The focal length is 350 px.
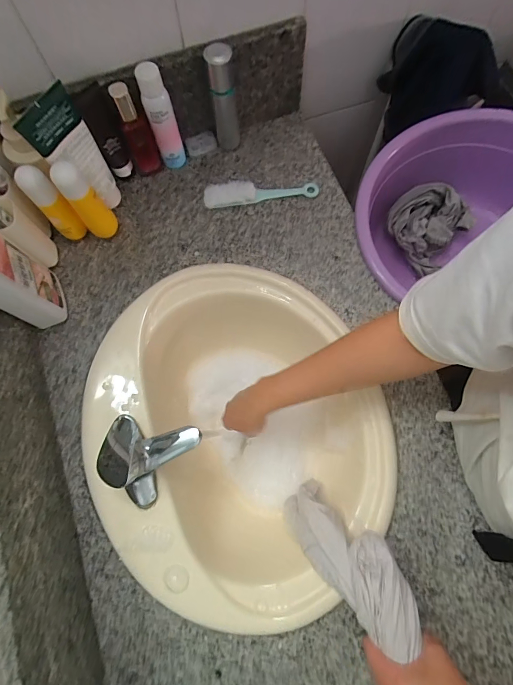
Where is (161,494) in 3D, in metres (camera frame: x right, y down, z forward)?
(-0.137, 0.218, 0.500)

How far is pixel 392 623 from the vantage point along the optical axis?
38.7 cm

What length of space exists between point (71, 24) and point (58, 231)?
30.3 cm

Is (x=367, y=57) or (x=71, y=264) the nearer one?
(x=71, y=264)

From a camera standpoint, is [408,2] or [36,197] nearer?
[36,197]

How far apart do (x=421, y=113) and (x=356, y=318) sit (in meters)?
0.477

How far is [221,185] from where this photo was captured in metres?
0.639

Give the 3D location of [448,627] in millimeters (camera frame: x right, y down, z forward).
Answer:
(256, 379, 463)

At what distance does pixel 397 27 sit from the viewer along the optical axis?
647 millimetres

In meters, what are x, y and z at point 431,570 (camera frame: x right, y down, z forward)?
(0.241, 0.313, 0.479)

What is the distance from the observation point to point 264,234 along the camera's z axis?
0.630 metres

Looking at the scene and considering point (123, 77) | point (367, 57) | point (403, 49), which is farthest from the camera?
point (367, 57)

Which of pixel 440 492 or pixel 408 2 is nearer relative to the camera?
pixel 440 492

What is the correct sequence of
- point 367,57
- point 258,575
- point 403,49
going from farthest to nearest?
point 367,57 → point 403,49 → point 258,575

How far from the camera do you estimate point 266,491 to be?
612mm

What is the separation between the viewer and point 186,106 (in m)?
0.606

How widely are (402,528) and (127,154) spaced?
0.759m

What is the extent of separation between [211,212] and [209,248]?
76mm

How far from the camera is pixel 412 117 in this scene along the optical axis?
2.350 ft

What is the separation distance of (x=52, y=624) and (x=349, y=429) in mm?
457

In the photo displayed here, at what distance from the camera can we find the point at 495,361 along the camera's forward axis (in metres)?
0.296

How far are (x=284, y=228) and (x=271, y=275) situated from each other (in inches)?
3.94

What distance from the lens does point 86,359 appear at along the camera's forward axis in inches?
22.69
